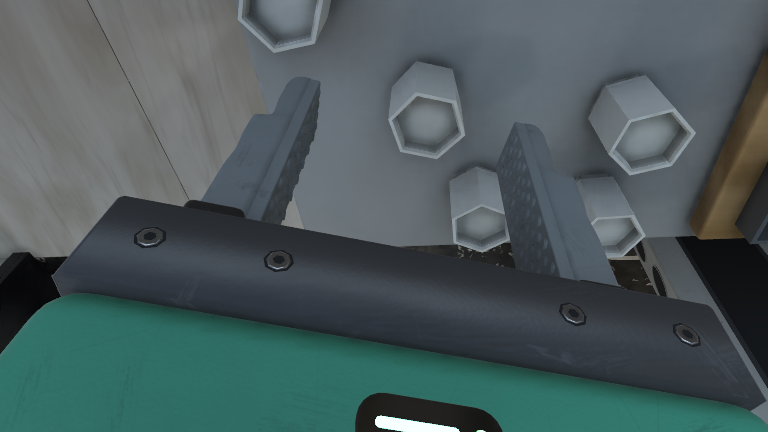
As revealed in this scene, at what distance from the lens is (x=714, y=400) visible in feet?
0.234

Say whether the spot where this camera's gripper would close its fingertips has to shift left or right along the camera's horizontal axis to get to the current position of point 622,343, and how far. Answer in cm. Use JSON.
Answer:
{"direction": "right", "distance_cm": 2.9}

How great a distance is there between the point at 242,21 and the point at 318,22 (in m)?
0.036

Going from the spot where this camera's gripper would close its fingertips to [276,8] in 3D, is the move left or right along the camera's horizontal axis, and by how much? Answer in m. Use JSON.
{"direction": "left", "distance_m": 0.062}

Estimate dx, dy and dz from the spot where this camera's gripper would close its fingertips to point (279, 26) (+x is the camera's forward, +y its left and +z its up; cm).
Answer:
(5.9, 6.2, 6.1)

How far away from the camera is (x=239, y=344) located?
6.0cm

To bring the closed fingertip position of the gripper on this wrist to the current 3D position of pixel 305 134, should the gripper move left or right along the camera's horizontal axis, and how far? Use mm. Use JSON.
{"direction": "left", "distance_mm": 34}

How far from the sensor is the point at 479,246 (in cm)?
30.1

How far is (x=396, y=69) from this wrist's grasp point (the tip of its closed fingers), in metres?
0.125

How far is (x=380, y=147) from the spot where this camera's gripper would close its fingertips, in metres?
0.150

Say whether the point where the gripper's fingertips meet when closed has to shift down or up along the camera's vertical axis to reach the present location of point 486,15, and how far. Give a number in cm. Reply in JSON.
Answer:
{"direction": "up", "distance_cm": 7.9}

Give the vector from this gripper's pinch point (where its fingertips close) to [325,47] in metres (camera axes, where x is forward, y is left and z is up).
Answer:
(0.105, 0.045, 0.068)

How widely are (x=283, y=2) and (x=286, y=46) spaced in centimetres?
2.0

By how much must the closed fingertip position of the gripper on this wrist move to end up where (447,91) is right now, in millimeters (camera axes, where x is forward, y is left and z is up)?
(76, -23, 33)

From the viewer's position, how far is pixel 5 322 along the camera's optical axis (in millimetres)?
1421

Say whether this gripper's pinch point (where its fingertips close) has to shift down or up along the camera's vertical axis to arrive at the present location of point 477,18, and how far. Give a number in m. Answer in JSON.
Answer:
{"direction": "up", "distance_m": 0.078}

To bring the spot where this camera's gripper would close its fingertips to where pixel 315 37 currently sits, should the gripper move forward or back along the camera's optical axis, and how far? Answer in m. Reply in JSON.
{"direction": "forward", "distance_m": 0.053}

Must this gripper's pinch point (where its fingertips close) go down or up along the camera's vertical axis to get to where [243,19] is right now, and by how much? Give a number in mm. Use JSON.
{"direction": "up", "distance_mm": 60}

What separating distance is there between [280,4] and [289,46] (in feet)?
0.063

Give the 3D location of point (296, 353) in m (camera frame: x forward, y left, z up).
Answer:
(0.061, 0.012, -0.019)
